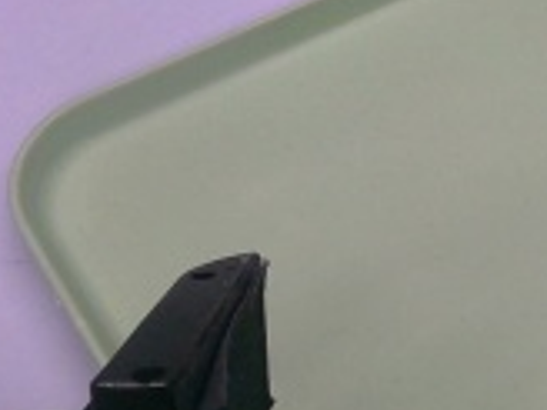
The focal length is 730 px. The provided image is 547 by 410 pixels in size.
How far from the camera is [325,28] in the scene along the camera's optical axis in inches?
13.38

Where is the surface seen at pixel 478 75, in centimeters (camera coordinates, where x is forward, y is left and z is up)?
(32.4, -9.3, 5.9)

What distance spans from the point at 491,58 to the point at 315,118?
88mm

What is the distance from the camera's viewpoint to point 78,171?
299 mm

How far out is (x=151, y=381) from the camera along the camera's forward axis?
0.07 m

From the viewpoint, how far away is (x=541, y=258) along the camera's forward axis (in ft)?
0.91

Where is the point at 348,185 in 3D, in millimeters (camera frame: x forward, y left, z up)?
(301, -32, 8)

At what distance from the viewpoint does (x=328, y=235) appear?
0.29 m

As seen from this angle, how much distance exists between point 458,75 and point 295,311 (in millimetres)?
135

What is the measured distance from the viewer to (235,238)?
0.29 m

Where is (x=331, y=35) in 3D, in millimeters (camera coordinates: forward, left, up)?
(339, -28, 77)

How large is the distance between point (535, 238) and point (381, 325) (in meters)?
0.07

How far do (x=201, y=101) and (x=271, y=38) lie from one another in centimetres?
4.5

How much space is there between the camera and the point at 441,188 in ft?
0.97

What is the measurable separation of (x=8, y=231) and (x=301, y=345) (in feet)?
0.38

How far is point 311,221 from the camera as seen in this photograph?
0.959 feet

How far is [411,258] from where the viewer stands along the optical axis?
282mm
